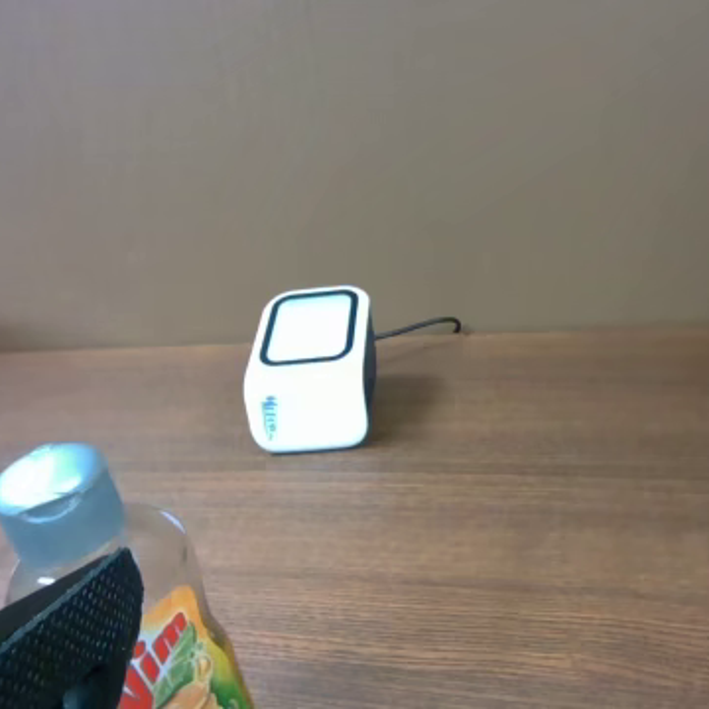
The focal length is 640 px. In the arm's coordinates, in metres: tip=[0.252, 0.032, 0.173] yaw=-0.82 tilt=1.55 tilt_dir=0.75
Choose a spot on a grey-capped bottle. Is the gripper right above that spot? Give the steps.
Grey-capped bottle: pixel (67, 520)
Spot straight below the gripper: below the image
Gap right in the image ≈ -0.108 m
Gap up in the image ≈ 0.065 m
Image right, in the arm's axes = (cos(yaw), sin(yaw)) = (cos(-0.82), sin(-0.82)) = (0.682, -0.731)
Image up, in the arm's axes = (-sin(yaw), cos(yaw)) = (0.731, 0.682)
Move = gap right × image right + gap up × image up = -0.108 × (0.682, -0.731) + 0.065 × (0.731, 0.682) = (-0.026, 0.123) m
Goal = tip + move = (0.252, 0.032) + (-0.026, 0.123) = (0.226, 0.155) m
Distance to move = √((-0.026)² + 0.123²) = 0.126 m
Lined up (within 0.02 m)? 0.126 ≥ 0.02, so no
